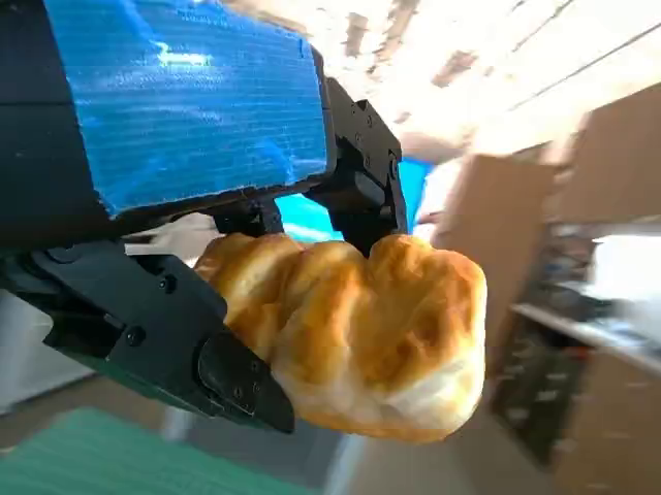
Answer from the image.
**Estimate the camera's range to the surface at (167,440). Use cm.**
41 cm

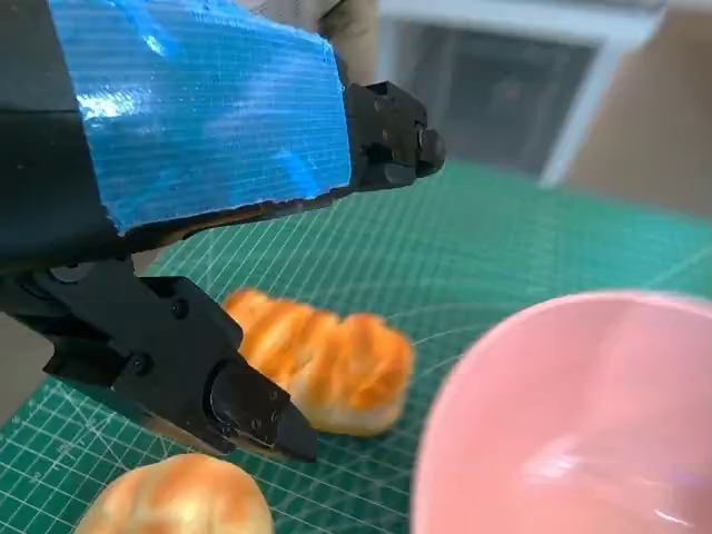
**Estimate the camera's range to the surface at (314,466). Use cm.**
23 cm

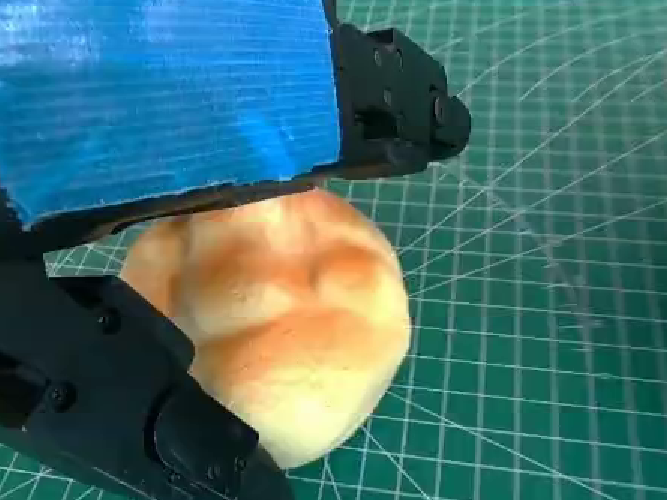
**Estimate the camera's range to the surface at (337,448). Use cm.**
16 cm

